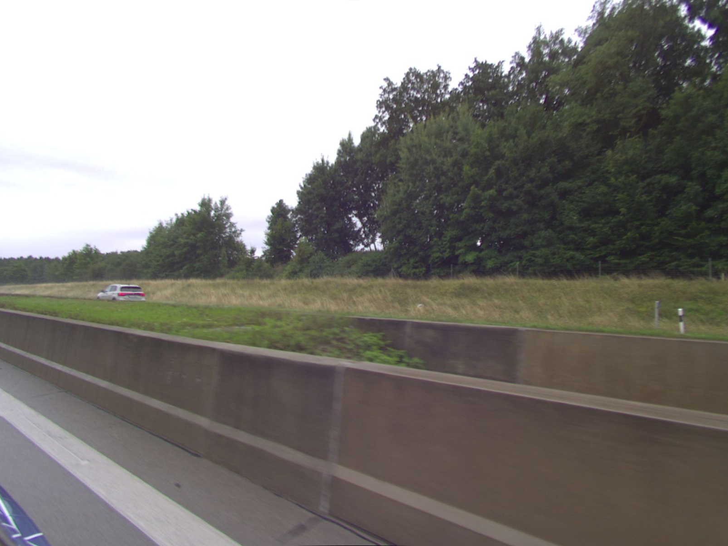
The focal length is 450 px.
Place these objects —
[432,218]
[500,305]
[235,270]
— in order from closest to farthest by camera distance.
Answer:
[500,305]
[432,218]
[235,270]

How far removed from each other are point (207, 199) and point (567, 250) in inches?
2295

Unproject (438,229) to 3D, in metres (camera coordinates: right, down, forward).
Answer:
(7.25, -4.16, 44.63)

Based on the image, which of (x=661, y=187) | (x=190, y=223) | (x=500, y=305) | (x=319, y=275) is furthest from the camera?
(x=190, y=223)

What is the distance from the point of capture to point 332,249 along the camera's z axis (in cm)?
6120

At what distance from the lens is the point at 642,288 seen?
24364mm

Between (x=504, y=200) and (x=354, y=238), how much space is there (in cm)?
2750

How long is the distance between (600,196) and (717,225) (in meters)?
7.33

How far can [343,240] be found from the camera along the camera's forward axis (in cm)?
6346

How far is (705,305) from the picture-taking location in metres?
21.4

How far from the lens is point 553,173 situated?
37.5 m

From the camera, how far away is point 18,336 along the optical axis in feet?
27.2

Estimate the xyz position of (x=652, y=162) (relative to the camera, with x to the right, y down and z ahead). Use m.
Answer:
(21.75, -8.14, 34.61)

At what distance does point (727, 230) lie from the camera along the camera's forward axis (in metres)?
31.7

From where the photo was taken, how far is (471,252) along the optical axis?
1669 inches

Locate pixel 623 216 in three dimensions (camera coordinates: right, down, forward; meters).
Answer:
(21.75, -4.63, 38.55)

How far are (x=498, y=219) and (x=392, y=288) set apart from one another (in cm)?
1208

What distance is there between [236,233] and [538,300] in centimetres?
5895

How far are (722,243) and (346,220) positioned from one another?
43416 millimetres

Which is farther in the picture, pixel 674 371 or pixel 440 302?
pixel 440 302

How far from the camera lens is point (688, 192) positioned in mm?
31982

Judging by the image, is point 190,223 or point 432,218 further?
point 190,223

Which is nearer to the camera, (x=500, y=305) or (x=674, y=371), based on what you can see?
(x=674, y=371)
